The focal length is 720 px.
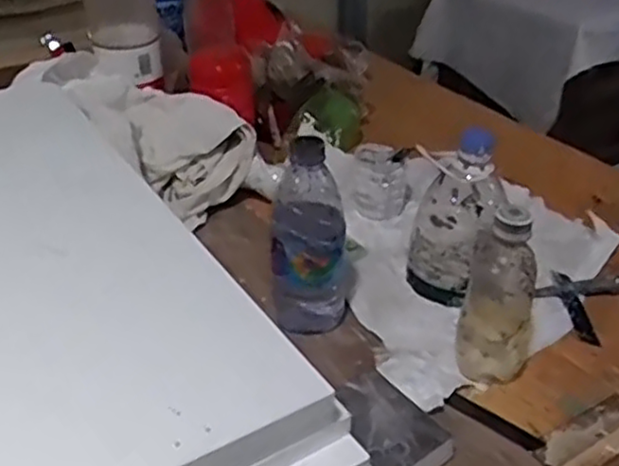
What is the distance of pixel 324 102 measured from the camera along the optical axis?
1.054 meters

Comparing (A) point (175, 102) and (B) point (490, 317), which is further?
(A) point (175, 102)

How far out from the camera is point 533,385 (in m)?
0.633

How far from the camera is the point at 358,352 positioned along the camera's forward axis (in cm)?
67.8

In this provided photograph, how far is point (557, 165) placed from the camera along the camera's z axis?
959 mm

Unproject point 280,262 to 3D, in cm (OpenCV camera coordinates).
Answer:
(-2.7, 2.7, 66.4)

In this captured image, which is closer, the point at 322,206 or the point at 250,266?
the point at 322,206

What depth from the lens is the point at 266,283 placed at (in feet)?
2.480

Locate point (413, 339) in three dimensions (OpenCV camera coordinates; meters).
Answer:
(0.099, 0.102, 0.689)

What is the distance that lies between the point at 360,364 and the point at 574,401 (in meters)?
0.188

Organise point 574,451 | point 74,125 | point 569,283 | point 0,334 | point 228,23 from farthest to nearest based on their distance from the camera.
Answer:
point 228,23 > point 569,283 > point 74,125 > point 574,451 > point 0,334

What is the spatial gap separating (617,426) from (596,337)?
0.103m

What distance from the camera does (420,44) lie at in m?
1.827

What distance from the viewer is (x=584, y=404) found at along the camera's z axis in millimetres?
619

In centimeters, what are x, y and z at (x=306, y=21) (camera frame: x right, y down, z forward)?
(-0.8, -50.7, 173.4)

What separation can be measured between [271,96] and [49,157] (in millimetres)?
442

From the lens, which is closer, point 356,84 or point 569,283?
point 569,283

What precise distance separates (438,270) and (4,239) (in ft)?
1.311

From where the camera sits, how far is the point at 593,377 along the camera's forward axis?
2.104 feet

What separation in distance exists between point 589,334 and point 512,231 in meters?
0.183

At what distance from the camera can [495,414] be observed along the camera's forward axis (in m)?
0.607

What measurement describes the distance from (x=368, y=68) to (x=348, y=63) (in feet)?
0.240

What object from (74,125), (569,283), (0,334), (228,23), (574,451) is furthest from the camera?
(228,23)
